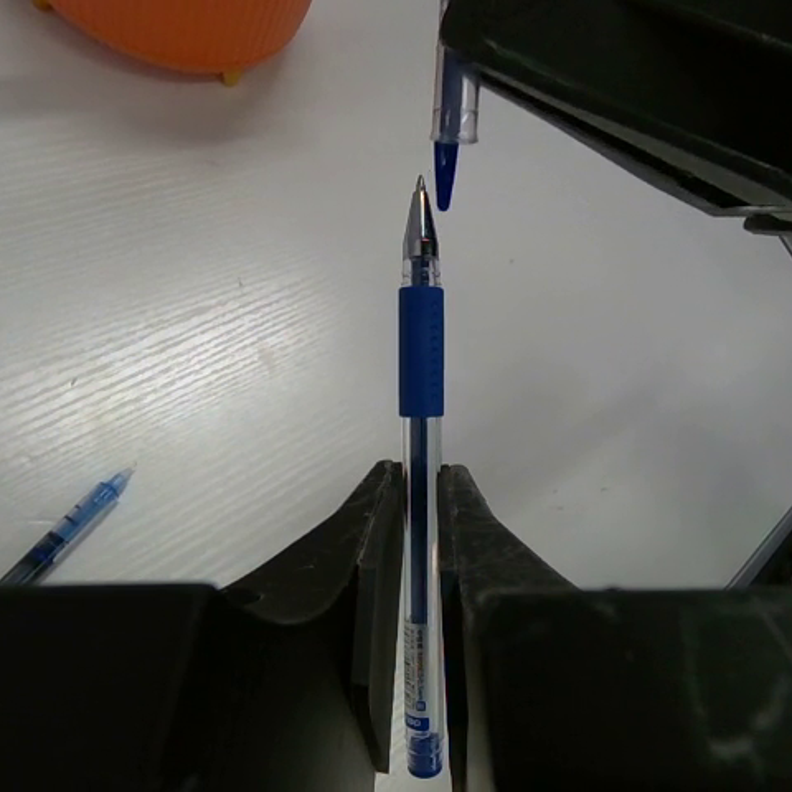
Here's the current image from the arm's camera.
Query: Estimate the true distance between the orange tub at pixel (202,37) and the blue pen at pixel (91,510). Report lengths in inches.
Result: 8.6 in.
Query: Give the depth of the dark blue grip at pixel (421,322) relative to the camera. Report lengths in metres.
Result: 0.141 m.
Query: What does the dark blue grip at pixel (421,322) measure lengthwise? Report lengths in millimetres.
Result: 29 mm.
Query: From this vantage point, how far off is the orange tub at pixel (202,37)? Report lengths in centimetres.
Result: 29.7 cm.
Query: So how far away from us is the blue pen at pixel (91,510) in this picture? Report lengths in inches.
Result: 9.7 in.
